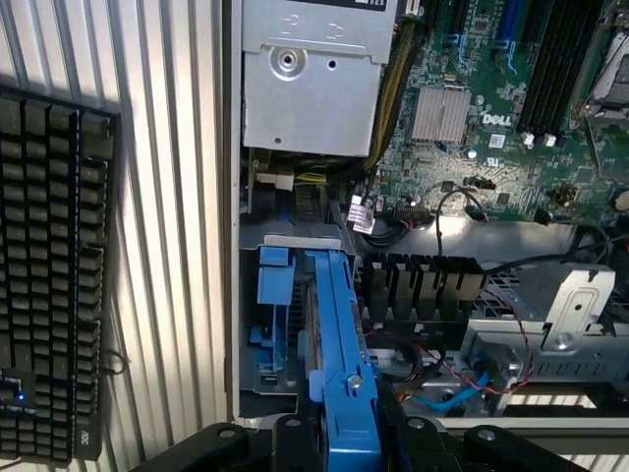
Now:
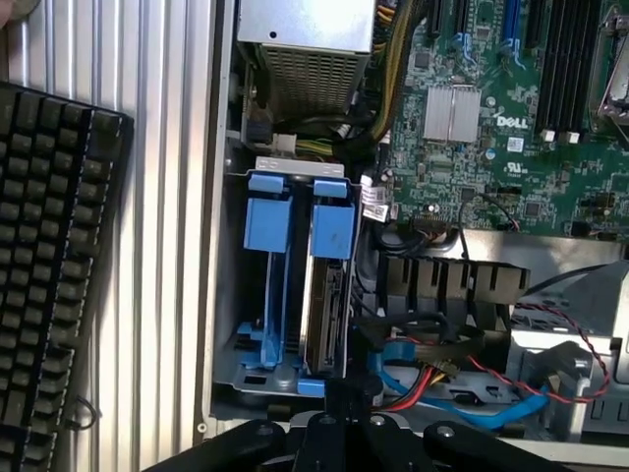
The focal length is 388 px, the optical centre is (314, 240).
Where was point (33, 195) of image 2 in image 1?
[36, 199]
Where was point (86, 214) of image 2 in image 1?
[92, 217]
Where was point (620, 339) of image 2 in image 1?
[551, 323]
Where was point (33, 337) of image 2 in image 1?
[64, 317]
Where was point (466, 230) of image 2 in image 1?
[442, 217]
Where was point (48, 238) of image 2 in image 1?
[59, 238]
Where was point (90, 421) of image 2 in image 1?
[122, 367]
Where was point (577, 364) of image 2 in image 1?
[510, 366]
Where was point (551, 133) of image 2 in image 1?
[531, 137]
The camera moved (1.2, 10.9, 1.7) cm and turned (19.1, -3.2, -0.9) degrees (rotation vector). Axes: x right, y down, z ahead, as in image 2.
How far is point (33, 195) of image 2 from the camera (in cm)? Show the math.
Match in image 1: (36, 199)
Lens distortion: small
With the camera's turn undone = (36, 199) rotated by (-19.1, 3.2, 0.9) degrees = (63, 325)
Disparity in y = 325 − 195 = 130 px
Pixels from centre = 325 − 240 = 85 px
Depth = (focal length × move down − pixels from centre × move ahead) ÷ disparity = (388 × 10.9 − 85 × 1.7) ÷ 130 = (4229.2 − 144.5) ÷ 130 = 4084.7 ÷ 130 = 31.4 cm
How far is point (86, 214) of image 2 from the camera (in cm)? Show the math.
Match in image 1: (92, 217)
Lens distortion: small
With the camera's turn undone = (92, 217) rotated by (-19.1, 3.2, 0.9) degrees = (112, 344)
Disparity in y = 344 − 214 = 130 px
Pixels from centre = 344 − 240 = 104 px
Depth = (focal length × move down − pixels from centre × move ahead) ÷ disparity = (388 × 10.9 − 104 × 1.7) ÷ 130 = (4229.2 − 176.8) ÷ 130 = 4052.4 ÷ 130 = 31.2 cm
